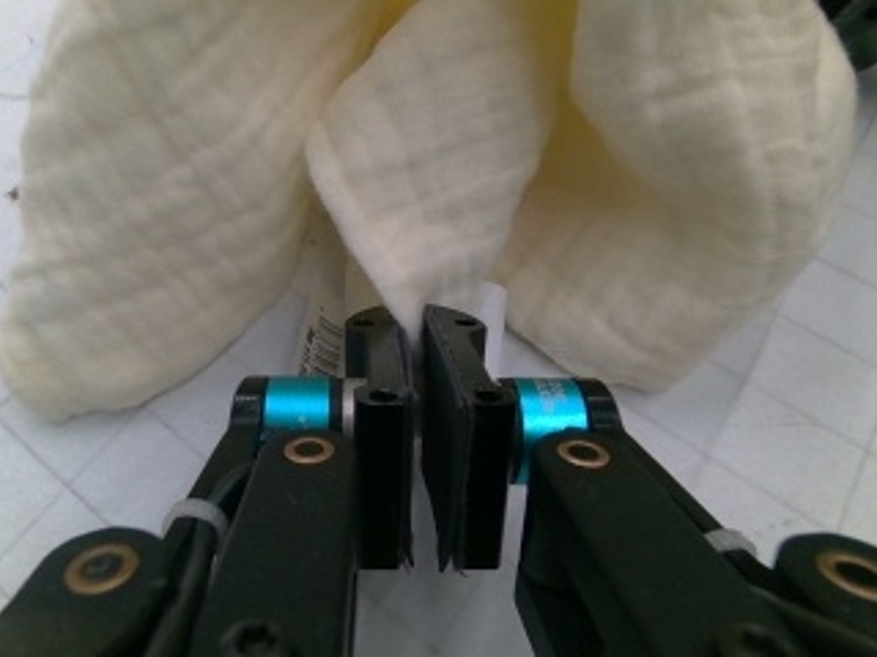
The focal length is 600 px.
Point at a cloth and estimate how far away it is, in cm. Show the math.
Pixel: (428, 176)
Edges: (20, 210), (831, 210)
Apparent size = 831 - 20 = 811 px
Physical size ≈ 13.6 cm
Distance from the camera = focal length × physical size / apparent size = 600 × 13.6 / 811 = 10.1 cm
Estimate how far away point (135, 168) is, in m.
0.097
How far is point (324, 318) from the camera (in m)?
0.116
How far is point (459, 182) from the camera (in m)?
0.093
